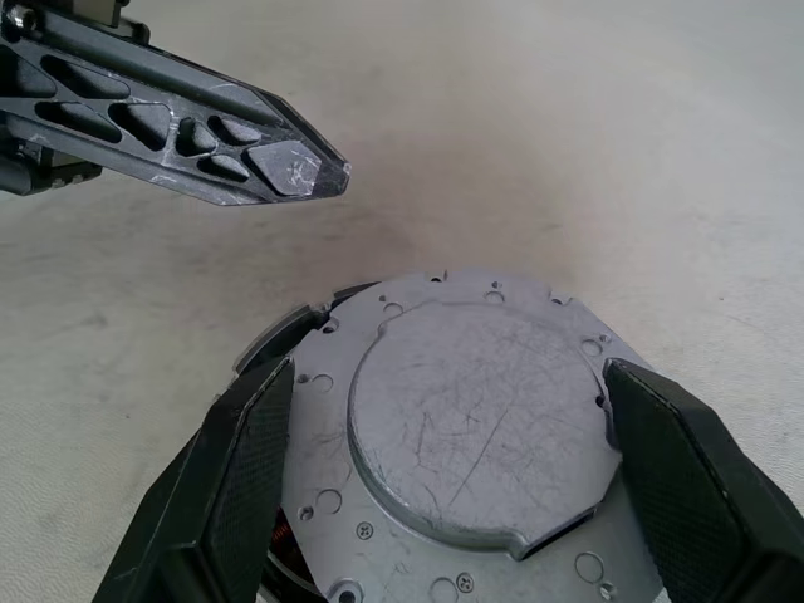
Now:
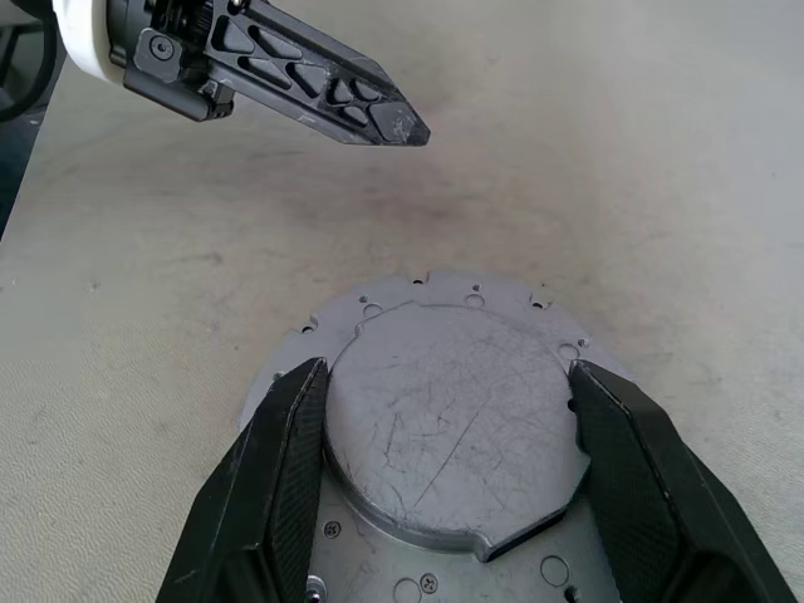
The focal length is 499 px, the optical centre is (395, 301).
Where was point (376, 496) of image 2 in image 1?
moved
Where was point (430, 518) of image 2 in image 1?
moved
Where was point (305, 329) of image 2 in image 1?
moved
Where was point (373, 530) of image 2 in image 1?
moved
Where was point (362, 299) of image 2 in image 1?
moved
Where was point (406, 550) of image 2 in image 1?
moved
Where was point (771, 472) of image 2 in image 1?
hidden
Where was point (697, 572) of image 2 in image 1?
on the gripper
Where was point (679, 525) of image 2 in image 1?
on the gripper
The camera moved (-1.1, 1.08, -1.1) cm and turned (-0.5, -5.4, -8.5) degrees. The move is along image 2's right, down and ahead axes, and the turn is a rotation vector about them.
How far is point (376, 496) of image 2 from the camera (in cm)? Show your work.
In image 1: it moved, so can't triangulate
Depth ≈ 8.6 cm
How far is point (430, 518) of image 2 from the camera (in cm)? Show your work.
In image 1: it moved, so can't triangulate
Depth ≈ 8.3 cm
